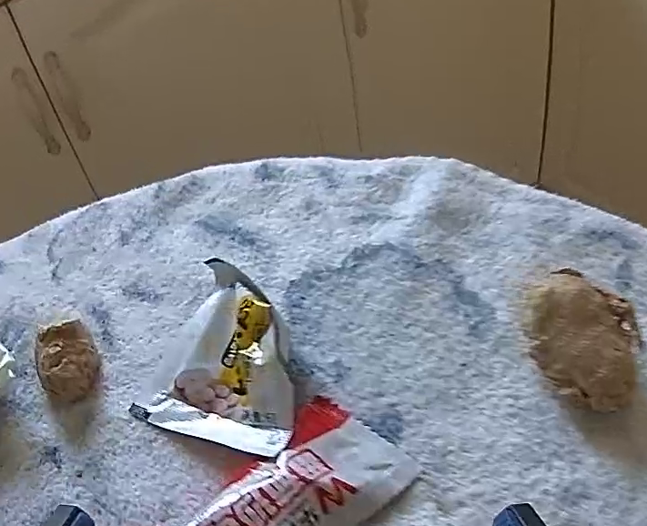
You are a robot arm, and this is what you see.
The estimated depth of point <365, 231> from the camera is 8.1 inches.
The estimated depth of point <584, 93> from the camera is 36.2 inches.
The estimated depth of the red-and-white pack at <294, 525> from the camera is 4.9 inches.
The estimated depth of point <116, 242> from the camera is 8.9 inches.
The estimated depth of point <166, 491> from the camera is 5.6 inches.
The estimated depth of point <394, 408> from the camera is 5.9 inches.
